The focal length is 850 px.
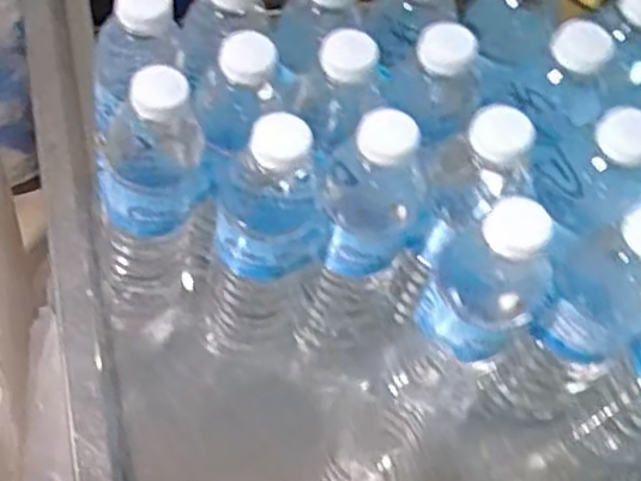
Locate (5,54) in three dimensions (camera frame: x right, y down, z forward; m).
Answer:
(-0.498, -0.295, 1.312)

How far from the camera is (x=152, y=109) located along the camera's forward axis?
0.455 metres

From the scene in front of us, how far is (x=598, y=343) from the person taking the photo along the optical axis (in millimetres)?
507

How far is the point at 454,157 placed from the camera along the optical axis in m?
0.506

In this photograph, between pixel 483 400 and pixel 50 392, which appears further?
pixel 50 392

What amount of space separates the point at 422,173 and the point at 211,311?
200mm

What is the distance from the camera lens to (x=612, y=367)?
550 millimetres

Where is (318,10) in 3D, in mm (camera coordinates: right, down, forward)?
(-3, -144, 551)

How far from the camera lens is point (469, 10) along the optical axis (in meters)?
0.585

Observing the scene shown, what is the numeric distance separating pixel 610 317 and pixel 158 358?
0.303 meters

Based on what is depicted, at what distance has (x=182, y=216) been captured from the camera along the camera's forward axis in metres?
0.522

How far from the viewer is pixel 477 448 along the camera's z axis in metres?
0.616

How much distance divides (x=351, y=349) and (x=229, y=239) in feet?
0.484

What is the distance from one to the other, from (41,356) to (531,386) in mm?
582

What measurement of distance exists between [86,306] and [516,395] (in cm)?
30.7

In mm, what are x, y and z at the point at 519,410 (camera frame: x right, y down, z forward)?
(133, 117, 601)

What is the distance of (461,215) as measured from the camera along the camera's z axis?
523 mm

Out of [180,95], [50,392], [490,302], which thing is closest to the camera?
[180,95]

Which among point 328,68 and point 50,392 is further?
point 50,392

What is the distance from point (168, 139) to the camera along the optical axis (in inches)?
19.35

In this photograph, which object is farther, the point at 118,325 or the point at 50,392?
the point at 50,392

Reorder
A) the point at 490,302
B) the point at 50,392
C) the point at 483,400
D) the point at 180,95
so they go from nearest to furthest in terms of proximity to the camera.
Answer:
the point at 180,95 → the point at 490,302 → the point at 483,400 → the point at 50,392

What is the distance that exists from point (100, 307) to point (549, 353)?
30.6cm
